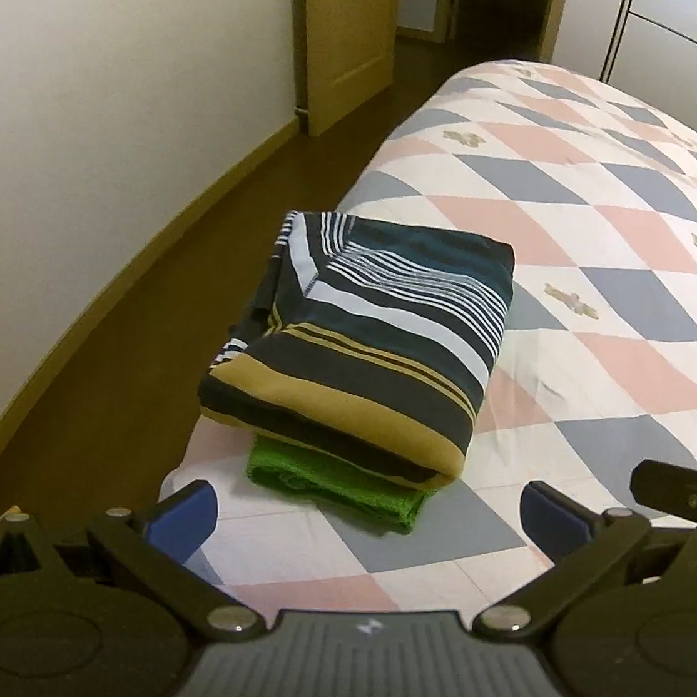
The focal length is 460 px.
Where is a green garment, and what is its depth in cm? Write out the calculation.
Position in the image: (334, 483)
Endpoints: (250, 456), (419, 509)
Size in the image = sqrt((419 - 250)^2 + (509 - 456)^2) = 177 px
Physical size: about 14.8 cm
Distance from the camera = focal length * physical size / size in the image = 460 * 14.8 / 177 = 38.5 cm
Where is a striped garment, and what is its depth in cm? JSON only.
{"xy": [371, 342], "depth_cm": 37.4}
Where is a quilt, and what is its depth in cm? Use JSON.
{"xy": [659, 361], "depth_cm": 53.5}
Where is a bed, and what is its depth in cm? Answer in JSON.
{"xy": [659, 273], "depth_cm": 62.4}
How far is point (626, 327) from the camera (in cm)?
55.9
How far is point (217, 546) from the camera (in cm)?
37.6
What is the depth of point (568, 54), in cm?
167.5
